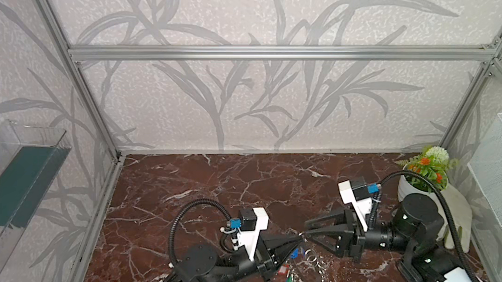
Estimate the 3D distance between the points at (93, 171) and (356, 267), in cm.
89.7
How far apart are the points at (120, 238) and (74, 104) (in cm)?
43.1
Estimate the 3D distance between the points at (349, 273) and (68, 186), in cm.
84.7
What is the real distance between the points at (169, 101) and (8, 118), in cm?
45.5
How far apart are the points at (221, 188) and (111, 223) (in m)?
0.35
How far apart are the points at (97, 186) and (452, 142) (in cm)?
125.1
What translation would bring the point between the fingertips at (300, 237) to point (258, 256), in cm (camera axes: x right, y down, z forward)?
-7.9, 2.5, -5.0
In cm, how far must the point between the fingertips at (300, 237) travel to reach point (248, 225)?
12.7
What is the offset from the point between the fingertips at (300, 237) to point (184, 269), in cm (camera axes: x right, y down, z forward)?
-19.6, 3.3, -11.0
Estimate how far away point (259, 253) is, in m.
0.61
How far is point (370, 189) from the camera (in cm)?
59.0
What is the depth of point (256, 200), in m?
1.11
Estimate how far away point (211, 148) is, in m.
1.28
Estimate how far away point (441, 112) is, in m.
1.17
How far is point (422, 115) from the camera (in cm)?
117.1
